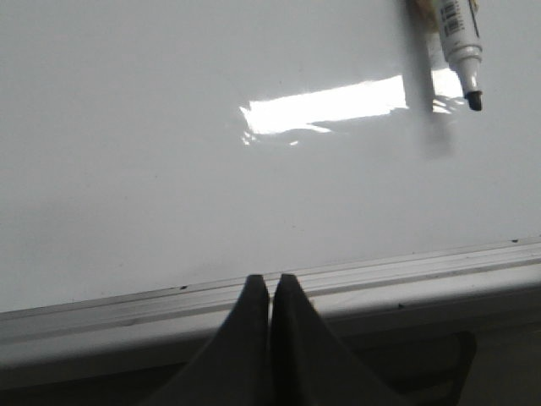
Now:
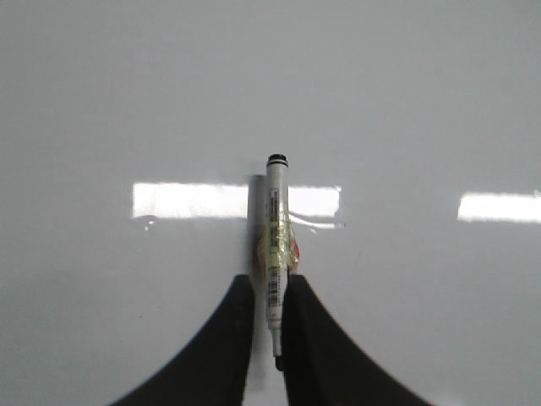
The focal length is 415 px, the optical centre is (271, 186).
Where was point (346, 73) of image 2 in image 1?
out of view
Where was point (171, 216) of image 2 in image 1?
out of view
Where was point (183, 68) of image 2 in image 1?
out of view
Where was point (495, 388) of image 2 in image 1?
out of view
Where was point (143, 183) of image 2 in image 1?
out of view
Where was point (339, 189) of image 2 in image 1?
out of view
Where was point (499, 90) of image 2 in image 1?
out of view
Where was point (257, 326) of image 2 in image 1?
[427, 76]
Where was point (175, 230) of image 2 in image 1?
out of view
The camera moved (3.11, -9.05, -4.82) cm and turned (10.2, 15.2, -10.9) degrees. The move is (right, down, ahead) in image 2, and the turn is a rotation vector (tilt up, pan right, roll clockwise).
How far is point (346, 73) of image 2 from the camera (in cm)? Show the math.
In image 1: out of view, so can't triangulate
Estimated depth ≈ 36.7 cm
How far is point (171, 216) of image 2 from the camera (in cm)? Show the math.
In image 1: out of view, so can't triangulate
Estimated depth ≈ 25.9 cm
